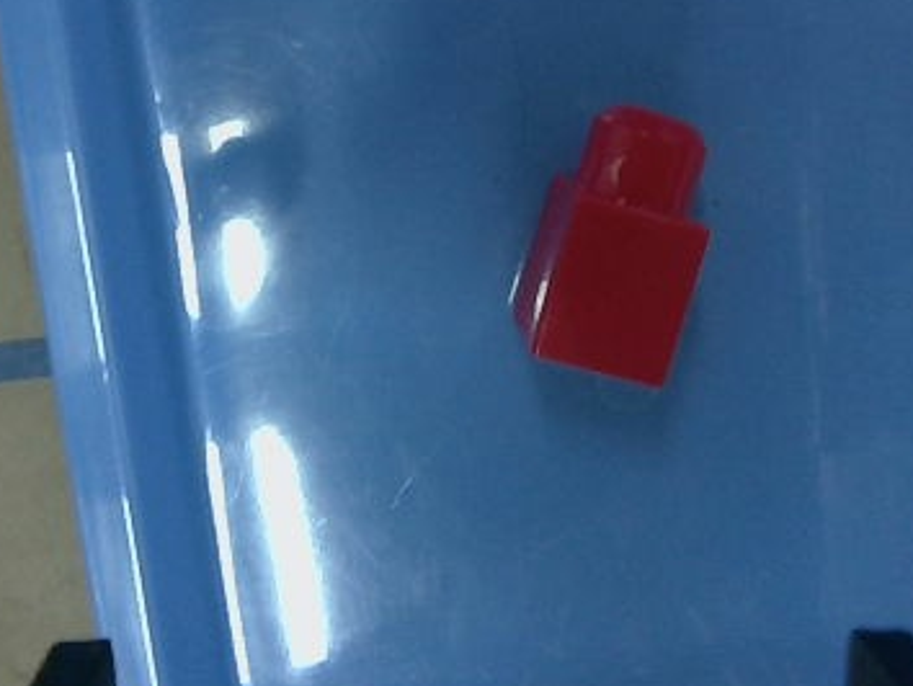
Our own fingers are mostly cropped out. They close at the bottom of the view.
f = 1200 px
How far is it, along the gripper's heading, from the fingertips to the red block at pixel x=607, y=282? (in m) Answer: 0.104
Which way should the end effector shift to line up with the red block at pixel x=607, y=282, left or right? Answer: right
